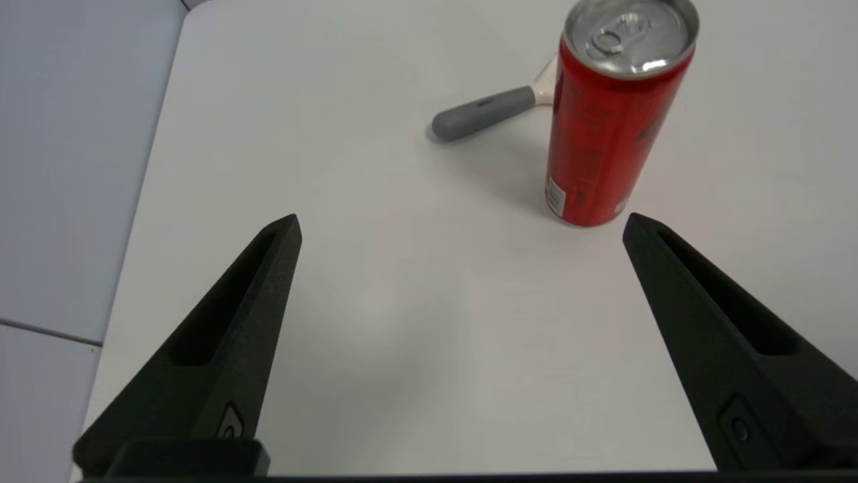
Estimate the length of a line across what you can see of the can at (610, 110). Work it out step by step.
Physical span ≈ 5.2 cm
Opposite edges: (554, 105), (665, 116)
Span in the image = √((665 − 554)² + (116 − 105)²) = 112 px
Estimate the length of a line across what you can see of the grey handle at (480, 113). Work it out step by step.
Physical span ≈ 8.6 cm
Opposite edges: (433, 131), (533, 95)
Span in the image = √((533 − 433)² + (131 − 95)²) = 106 px
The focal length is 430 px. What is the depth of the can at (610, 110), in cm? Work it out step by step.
Depth = focal length × physical span ÷ span in the image = 430 × 5.2 ÷ 112 = 20.0 cm
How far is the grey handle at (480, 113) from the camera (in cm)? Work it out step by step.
Depth = focal length × physical span ÷ span in the image = 430 × 8.6 ÷ 106 = 34.9 cm
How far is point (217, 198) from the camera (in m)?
0.37
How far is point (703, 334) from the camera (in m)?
0.09
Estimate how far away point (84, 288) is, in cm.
32.2
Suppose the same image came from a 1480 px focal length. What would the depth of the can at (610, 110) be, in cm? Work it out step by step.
Depth = focal length × physical span ÷ span in the image = 1480 × 5.2 ÷ 112 = 68.7 cm
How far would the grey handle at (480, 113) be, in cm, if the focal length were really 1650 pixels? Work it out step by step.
Depth = focal length × physical span ÷ span in the image = 1650 × 8.6 ÷ 106 = 133.9 cm
